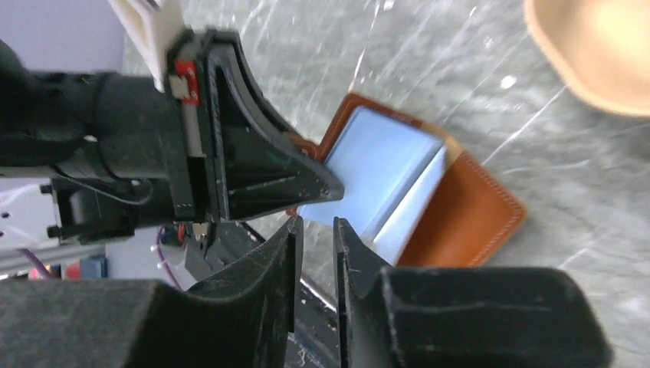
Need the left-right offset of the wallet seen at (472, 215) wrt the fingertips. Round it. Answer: Right 9 cm.
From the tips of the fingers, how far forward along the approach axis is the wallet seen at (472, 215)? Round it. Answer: 3 cm.
